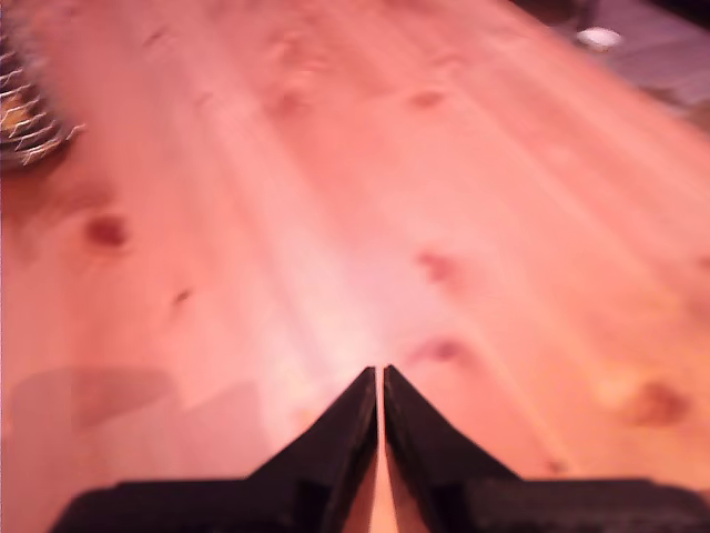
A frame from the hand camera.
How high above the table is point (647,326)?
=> 0.0 cm
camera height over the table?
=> 27.2 cm
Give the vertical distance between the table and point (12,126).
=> 4.1 cm
